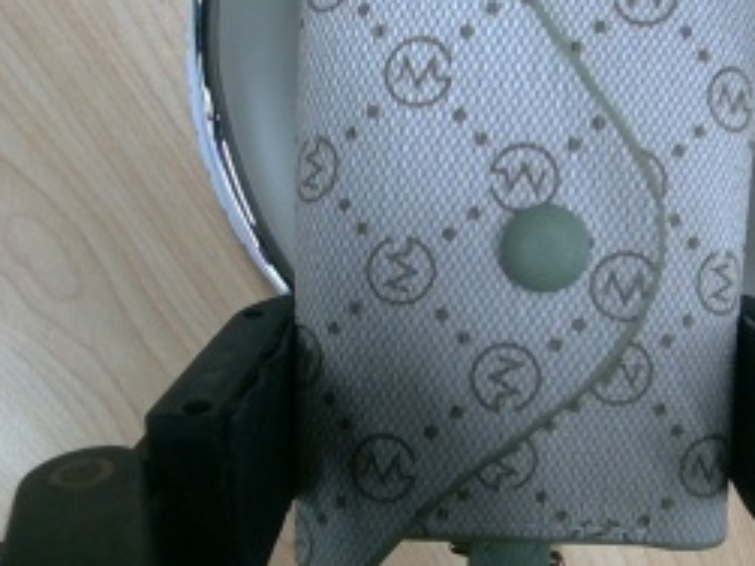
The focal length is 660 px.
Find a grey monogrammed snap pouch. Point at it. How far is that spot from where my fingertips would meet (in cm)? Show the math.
Where the fingertips would meet: pixel (507, 332), depth ~ 11.2 cm
Grey monogrammed snap pouch: pixel (530, 85), depth ~ 7.7 cm
Ahead = object depth - fingertip depth = 7.7 - 11.2 = -3.5 cm
Right of the fingertips ~ 0.0 cm
Down from the fingertips ~ -3.1 cm
Total distance = sqrt(ahead**2 + right**2 + down**2) = sqrt((-3.5)**2 + 0.0**2 + (-3.1)**2) = 4.7 cm
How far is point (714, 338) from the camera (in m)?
0.082
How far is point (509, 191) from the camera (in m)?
0.078
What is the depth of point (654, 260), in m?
0.079
